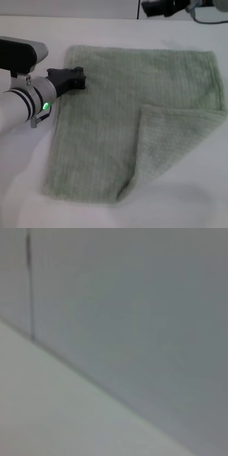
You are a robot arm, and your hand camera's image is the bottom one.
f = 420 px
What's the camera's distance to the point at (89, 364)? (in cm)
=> 52.9 cm
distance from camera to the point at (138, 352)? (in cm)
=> 46.0 cm
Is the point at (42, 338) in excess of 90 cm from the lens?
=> no
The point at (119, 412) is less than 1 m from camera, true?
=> yes
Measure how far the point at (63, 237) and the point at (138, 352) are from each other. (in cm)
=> 15.0 cm
